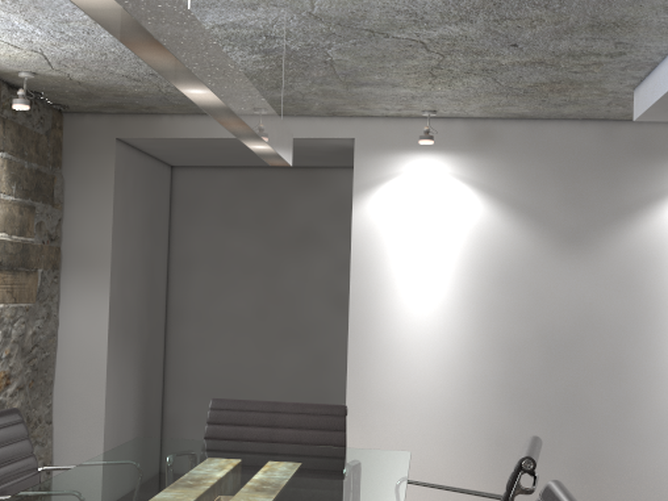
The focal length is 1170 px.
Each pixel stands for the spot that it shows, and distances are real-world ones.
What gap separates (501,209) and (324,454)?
8.95 feet

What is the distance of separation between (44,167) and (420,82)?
2.06 m

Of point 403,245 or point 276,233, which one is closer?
point 403,245

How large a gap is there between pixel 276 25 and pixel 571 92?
1.73m

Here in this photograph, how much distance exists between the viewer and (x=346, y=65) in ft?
15.7

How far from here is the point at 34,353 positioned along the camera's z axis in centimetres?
584

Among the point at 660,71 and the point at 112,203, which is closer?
the point at 660,71

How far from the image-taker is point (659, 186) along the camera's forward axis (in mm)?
6012

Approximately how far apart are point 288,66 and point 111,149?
5.72ft

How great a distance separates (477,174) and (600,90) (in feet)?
3.33

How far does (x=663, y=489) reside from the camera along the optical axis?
5950mm

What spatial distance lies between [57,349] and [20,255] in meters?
0.82

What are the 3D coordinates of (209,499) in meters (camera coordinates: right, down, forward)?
(-0.30, 0.59, 2.77)

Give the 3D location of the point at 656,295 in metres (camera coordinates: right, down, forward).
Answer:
(1.63, 0.23, 5.99)

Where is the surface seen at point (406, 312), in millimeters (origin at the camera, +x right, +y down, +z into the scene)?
(377, 321, 6089)

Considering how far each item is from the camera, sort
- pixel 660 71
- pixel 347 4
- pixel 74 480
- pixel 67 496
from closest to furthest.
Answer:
pixel 67 496
pixel 74 480
pixel 347 4
pixel 660 71

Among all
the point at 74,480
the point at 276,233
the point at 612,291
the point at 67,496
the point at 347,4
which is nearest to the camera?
the point at 67,496

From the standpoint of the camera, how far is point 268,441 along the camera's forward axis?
391 centimetres

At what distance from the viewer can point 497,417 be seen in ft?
19.8

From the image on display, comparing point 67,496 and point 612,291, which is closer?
point 67,496

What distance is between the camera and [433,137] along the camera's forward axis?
5890mm

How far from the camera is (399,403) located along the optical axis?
19.9ft

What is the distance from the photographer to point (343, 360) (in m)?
7.47
